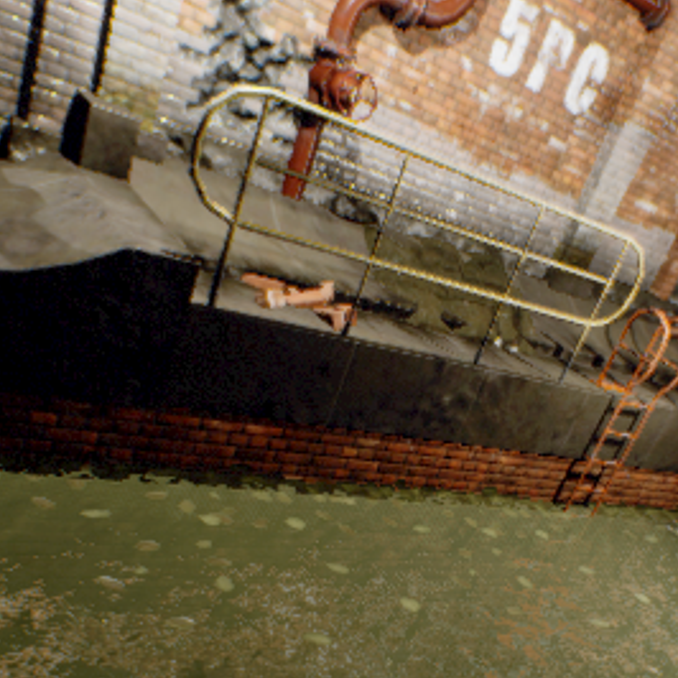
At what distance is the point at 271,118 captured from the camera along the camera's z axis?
7637 millimetres

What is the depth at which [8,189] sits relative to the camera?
243 inches

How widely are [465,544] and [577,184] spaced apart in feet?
13.9

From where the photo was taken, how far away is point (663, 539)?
29.4 ft

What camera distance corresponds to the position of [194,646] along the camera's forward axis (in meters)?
6.58

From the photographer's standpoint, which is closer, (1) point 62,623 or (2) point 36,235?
(2) point 36,235

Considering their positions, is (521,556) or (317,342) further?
(521,556)

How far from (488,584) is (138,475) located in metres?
3.89

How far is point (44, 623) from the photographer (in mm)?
5909

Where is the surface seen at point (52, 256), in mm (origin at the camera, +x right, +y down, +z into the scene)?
(-1583, -392, 5095)

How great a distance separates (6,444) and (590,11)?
262 inches

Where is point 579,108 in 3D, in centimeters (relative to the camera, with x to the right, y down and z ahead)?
(253, -226, 889)

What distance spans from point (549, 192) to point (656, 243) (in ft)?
6.32

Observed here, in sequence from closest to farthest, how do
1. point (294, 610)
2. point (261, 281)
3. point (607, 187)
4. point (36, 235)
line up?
point (36, 235) → point (261, 281) → point (294, 610) → point (607, 187)

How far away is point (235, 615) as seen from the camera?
664 centimetres

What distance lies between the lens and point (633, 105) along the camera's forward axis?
8.88 m

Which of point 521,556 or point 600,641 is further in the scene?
point 600,641

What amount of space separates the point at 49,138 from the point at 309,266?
6.75ft

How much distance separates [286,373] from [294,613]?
237cm

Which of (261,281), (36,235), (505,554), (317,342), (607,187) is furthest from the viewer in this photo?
(607,187)

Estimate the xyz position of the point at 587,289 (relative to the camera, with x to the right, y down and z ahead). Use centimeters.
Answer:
(291, -52, 954)

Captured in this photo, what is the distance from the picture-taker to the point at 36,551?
567 cm

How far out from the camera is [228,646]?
6738 mm
